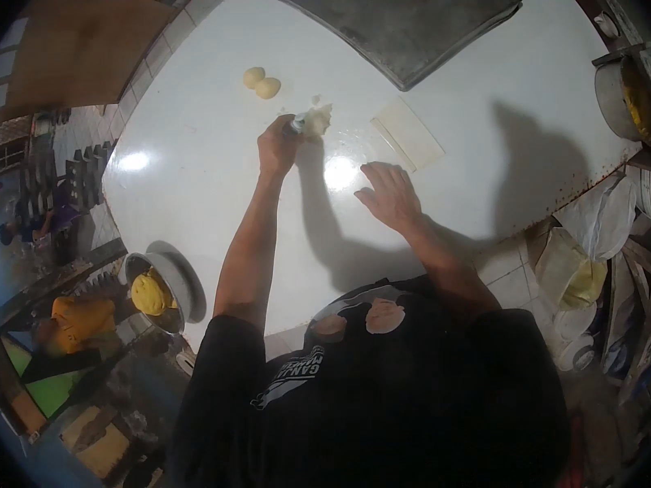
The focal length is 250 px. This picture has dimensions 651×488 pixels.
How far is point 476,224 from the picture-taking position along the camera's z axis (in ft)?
1.59

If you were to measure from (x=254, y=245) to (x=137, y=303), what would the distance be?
26.25 inches

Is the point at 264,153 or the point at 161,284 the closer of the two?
the point at 264,153

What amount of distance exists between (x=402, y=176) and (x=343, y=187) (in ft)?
0.46

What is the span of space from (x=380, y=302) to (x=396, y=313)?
0.04m

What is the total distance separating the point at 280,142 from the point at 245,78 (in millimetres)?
254

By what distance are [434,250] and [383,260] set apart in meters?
0.18

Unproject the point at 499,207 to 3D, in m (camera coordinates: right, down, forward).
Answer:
(0.389, -0.080, 0.457)

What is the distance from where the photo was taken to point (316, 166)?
554 millimetres

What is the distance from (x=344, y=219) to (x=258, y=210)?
242mm

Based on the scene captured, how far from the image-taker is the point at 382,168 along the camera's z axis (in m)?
0.48

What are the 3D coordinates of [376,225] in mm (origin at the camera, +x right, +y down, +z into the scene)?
(120, -44, 579)

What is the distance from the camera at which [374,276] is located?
62.0 centimetres

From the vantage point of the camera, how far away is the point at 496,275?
3.961ft

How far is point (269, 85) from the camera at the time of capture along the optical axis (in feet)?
1.63

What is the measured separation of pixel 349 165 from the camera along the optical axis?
53.9 cm

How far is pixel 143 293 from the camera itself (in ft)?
2.25

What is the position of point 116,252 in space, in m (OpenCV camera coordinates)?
(-2.363, 0.104, 2.085)

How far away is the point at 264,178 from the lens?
42.5cm
